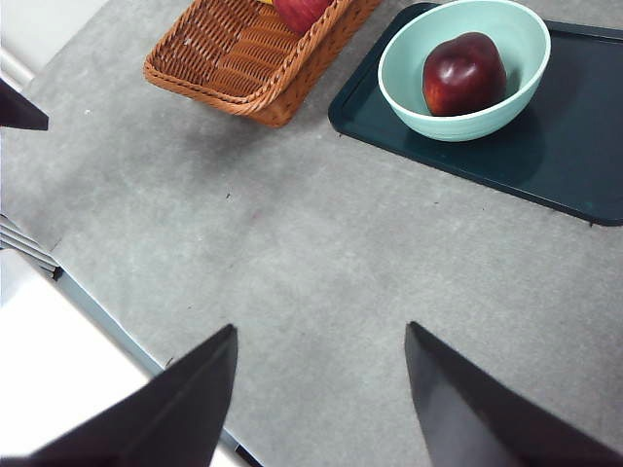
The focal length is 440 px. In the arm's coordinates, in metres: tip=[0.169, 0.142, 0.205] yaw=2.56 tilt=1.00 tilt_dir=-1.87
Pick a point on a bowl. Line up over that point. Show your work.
Bowl: at (408, 58)
Going straight down, the gripper lands at: (438, 433)
Error right in the picture ≈ 0.023 m, after correcting for the viewing angle (in raw pixels, the point is left of the landing spot)
Error up in the picture ≈ 0.277 m
Picture right, in the arm's axes = (cos(yaw), sin(yaw)) = (cos(2.56), sin(2.56)) = (-0.836, 0.549)
Picture up, in the arm's axes = (-sin(yaw), cos(yaw)) = (-0.549, -0.836)
Move = error right × picture right + error up × picture up = 0.023 × (-0.836, 0.549) + 0.277 × (-0.549, -0.836) = (-0.171, -0.219) m
Target = tip + move = (0.169, 0.142) + (-0.171, -0.219) = (-0.002, -0.077) m
Length of the move = √((-0.171)² + (-0.219)²) = 0.278 m
Lined up before the move (within 0.02 m)? 0.278 ≥ 0.02, so no
